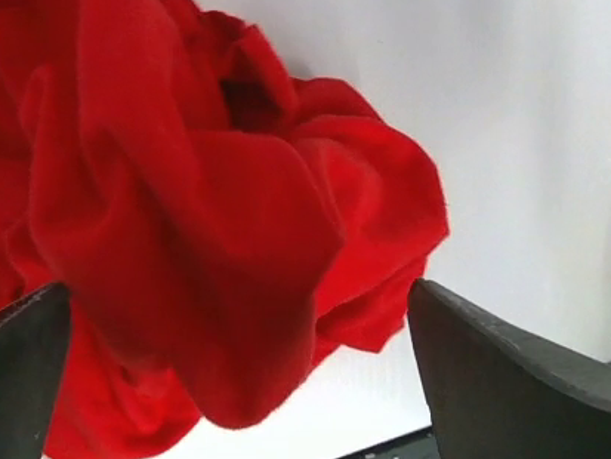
Q: Find the cloth and give the pixel. It may not be in the frame, in which case answer "skip".
A: (169, 179)
